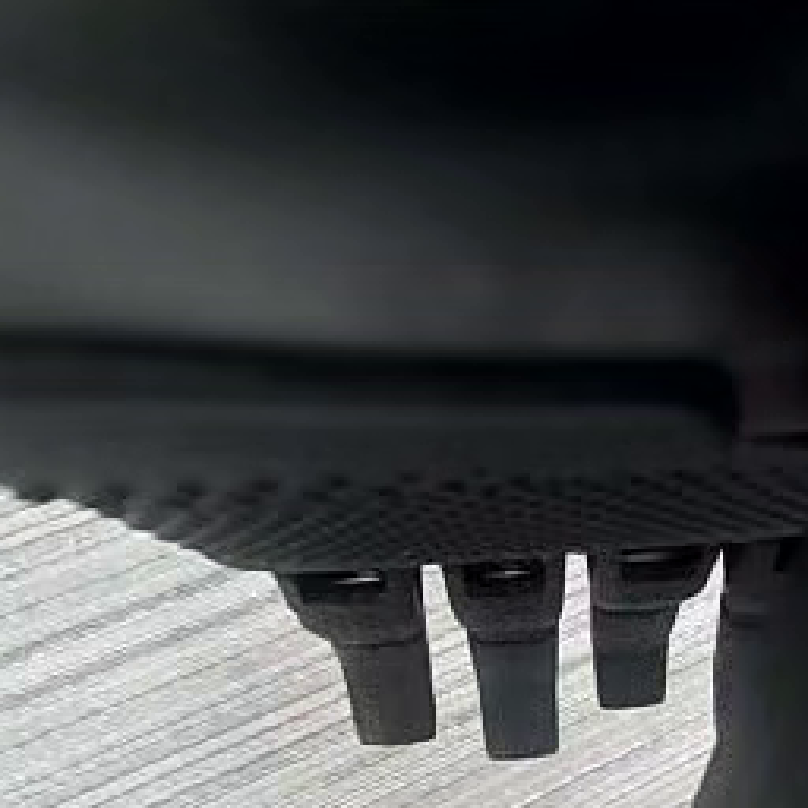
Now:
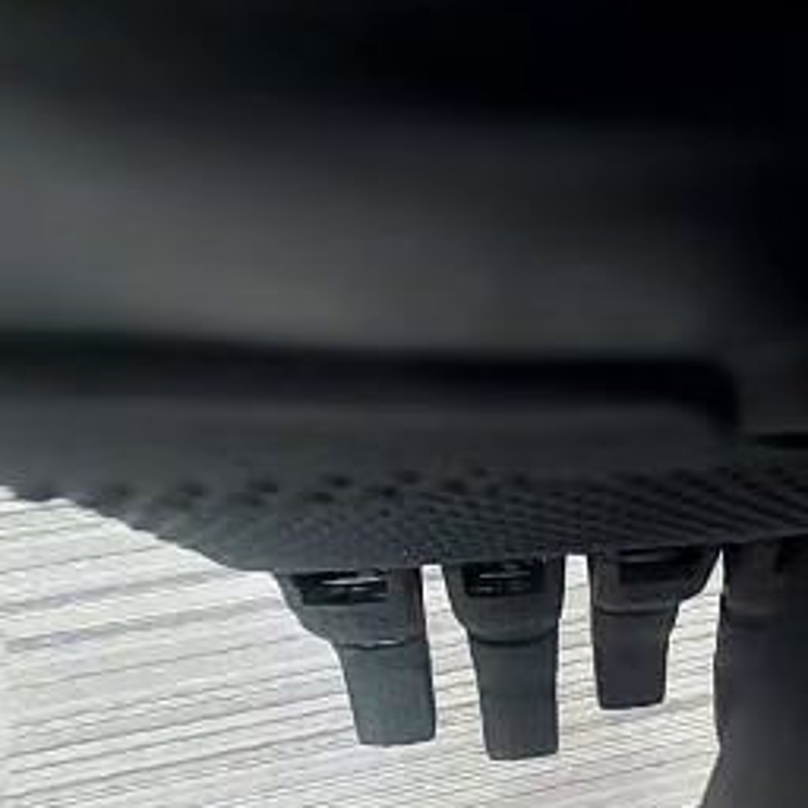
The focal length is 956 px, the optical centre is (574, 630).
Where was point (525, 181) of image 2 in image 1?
on the gripper
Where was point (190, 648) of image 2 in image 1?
out of view
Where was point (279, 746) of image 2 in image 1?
out of view
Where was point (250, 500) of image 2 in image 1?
on the gripper
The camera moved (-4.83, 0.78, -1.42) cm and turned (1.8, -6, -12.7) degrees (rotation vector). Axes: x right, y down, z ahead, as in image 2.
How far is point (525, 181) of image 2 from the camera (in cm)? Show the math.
Same point in image 1: it moves with the camera, so can't triangulate
Depth ≈ 5.0 cm
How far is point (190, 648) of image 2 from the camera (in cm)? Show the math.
Same point in image 1: out of view, so can't triangulate
Depth ≈ 59.0 cm
